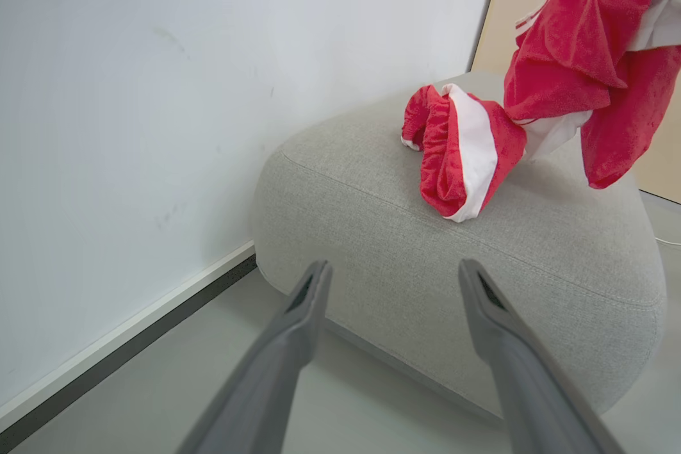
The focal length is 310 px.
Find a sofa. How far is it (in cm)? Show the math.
Pixel: (393, 244)
Edges: (291, 137), (655, 351)
Apparent span = sqrt((655 - 291)**2 + (351 - 137)**2) = 422 px
Physical span ~ 51.4 cm
Depth = focal length * physical span / apparent span = 310 * 51.4 / 422 = 37.8 cm
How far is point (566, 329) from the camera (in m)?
0.321
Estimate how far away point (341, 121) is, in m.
0.484
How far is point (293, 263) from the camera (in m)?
0.459
